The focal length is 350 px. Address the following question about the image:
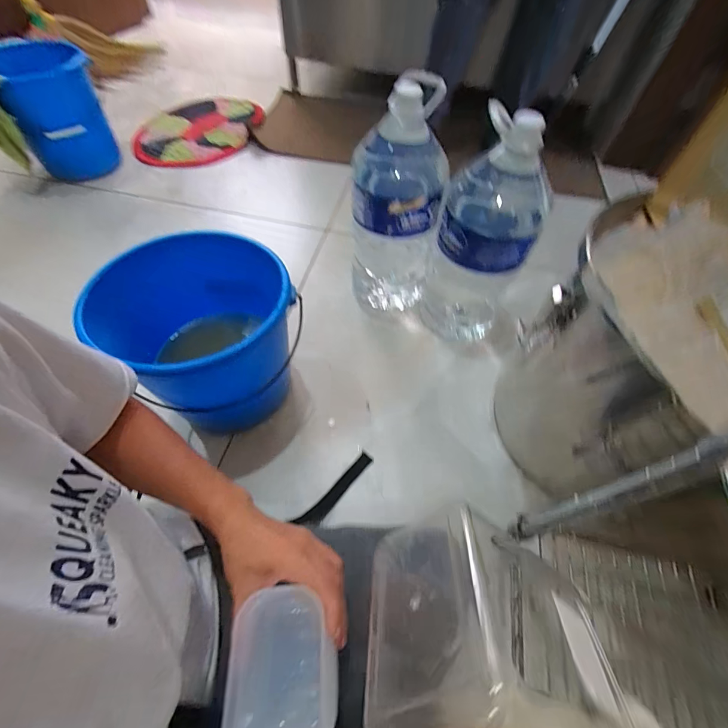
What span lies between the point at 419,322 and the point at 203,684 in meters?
0.66

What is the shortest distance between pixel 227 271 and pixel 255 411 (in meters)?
0.23

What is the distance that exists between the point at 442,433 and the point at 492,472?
105 mm

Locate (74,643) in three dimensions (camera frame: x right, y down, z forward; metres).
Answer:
(-0.158, 0.152, 0.190)

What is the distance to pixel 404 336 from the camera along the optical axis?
0.76 meters

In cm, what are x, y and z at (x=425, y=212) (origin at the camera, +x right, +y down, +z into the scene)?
(10.5, -25.8, 59.5)

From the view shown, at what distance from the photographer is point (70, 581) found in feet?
0.64

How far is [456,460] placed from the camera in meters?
0.61

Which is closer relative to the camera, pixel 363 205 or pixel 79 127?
pixel 363 205

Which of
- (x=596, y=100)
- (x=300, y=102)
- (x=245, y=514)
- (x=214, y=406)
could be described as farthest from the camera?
(x=300, y=102)

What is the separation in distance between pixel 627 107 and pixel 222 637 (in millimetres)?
1626

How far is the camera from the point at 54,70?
997mm

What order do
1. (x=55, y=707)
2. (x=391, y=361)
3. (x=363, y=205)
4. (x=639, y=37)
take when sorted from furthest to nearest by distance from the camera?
(x=639, y=37)
(x=391, y=361)
(x=363, y=205)
(x=55, y=707)

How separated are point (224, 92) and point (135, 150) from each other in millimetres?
896

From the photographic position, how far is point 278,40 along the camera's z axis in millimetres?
1734

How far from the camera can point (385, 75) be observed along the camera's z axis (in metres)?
1.35

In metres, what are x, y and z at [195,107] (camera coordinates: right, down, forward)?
(-0.691, -1.055, 1.434)

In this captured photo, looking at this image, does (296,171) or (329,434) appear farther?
(296,171)

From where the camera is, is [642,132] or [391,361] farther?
[642,132]

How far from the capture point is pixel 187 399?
0.52 m

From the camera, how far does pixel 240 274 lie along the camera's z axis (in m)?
0.57

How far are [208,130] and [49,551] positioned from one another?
1.61 meters

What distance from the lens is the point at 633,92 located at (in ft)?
3.44
